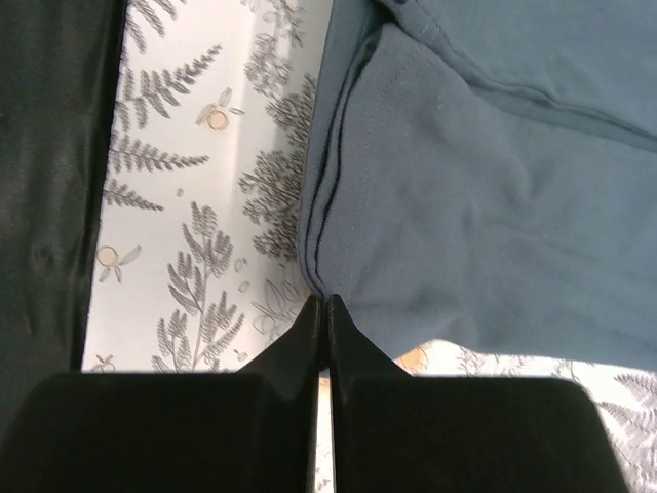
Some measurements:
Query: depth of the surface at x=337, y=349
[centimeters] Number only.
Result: 9.3
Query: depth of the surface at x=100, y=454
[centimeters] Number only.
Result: 3.0
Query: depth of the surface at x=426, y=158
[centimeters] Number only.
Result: 17.4
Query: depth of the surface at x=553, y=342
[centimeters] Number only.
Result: 21.2
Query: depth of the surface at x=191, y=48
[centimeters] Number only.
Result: 15.5
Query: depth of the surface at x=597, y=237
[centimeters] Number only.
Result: 20.2
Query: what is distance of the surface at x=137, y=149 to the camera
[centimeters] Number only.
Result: 16.0
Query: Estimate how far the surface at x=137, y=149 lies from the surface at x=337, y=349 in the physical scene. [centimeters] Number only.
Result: 12.1
